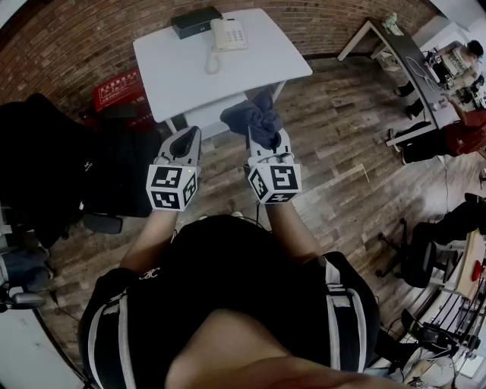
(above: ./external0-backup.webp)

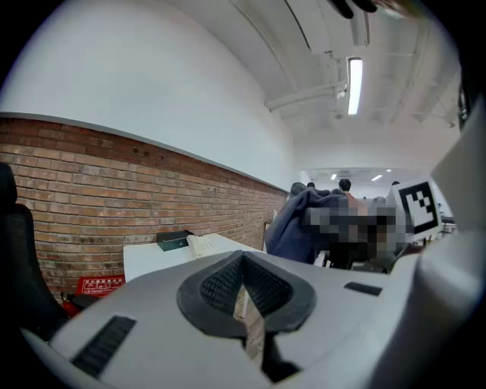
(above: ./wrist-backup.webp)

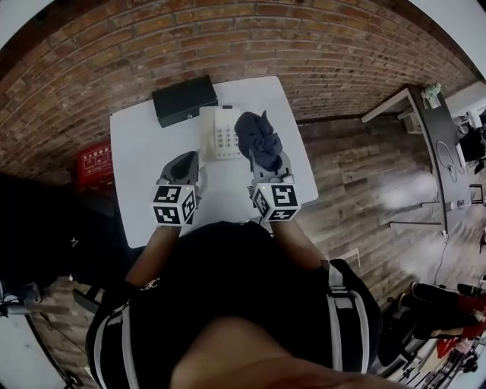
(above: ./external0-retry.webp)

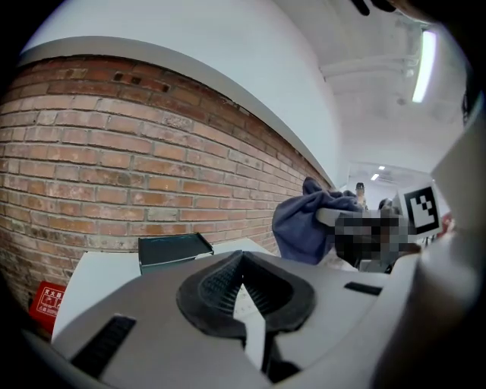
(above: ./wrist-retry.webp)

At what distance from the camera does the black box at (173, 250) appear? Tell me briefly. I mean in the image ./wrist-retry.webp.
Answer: Estimated at 0.33 metres.
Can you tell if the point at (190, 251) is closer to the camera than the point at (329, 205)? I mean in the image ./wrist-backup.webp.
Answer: No
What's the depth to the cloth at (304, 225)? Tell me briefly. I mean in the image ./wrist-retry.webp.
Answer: Its depth is about 0.17 metres.
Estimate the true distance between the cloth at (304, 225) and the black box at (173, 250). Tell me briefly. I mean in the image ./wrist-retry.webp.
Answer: It's about 0.39 metres.
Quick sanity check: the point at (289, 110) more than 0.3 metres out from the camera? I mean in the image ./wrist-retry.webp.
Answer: Yes
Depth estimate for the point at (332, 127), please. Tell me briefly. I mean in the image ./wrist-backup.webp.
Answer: About 2.44 metres.
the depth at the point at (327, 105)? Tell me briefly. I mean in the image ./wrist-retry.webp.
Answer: Maybe 1.07 metres.
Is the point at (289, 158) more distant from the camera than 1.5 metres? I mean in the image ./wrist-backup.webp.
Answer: Yes
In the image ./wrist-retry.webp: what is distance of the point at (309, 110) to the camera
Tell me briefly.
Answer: Roughly 0.71 metres.
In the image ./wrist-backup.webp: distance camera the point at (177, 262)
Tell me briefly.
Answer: 0.52 metres or so.
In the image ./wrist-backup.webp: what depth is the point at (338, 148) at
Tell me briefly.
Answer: The depth is 2.47 metres.
